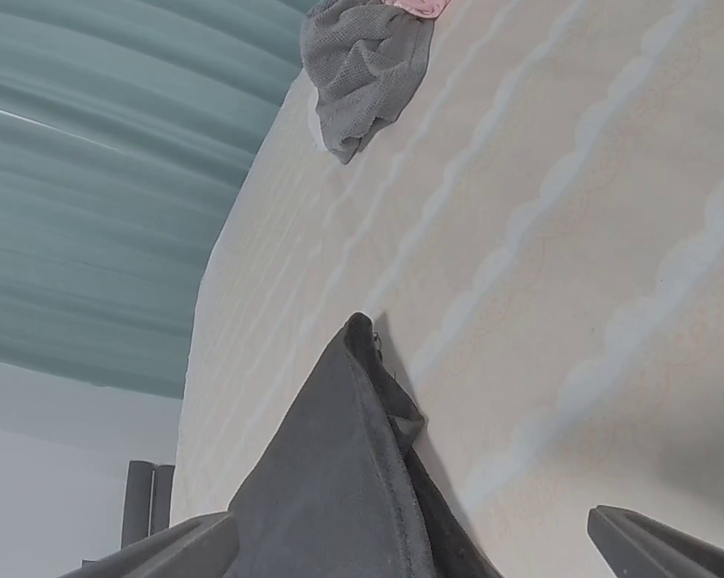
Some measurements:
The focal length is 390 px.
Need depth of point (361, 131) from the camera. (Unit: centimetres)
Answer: Roughly 35.8cm.
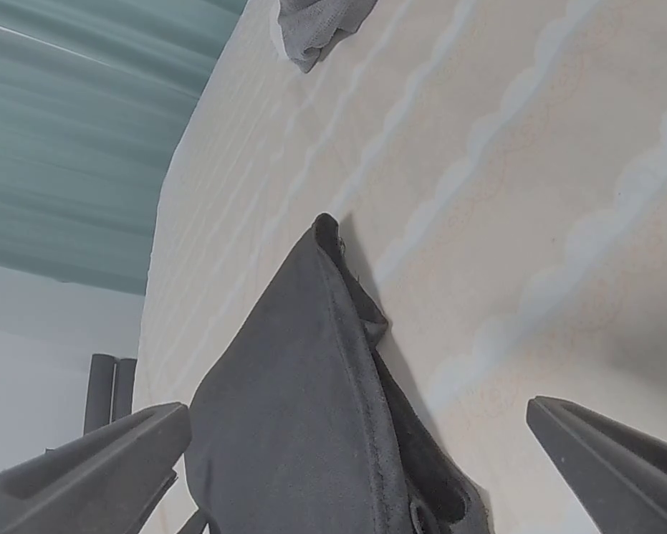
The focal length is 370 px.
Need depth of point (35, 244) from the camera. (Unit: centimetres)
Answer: Roughly 201.2cm.
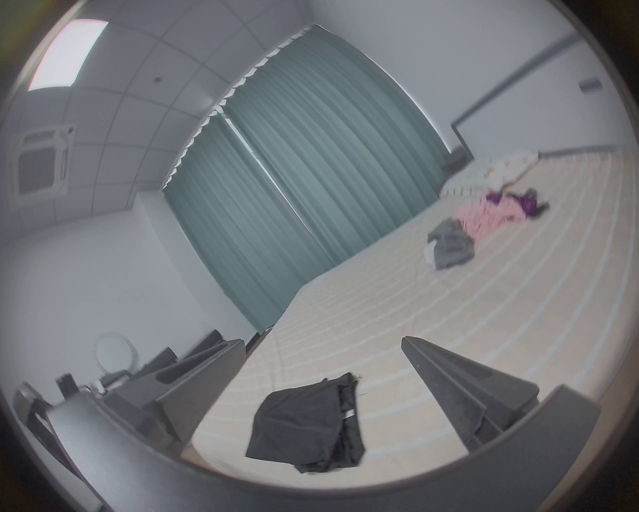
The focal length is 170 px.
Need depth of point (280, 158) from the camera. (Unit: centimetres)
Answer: Roughly 167.8cm.
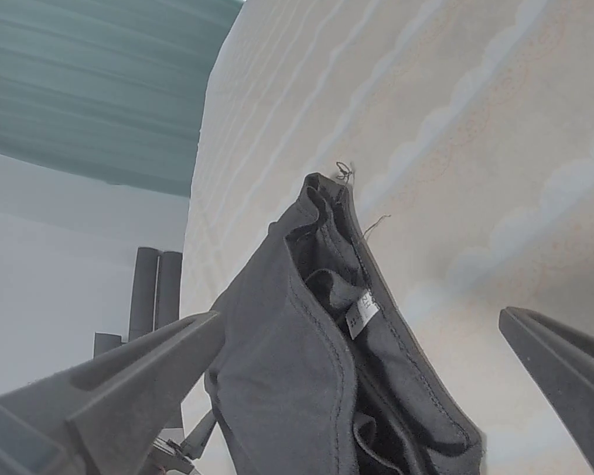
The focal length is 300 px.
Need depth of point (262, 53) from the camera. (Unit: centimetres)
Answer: Roughly 51.5cm.
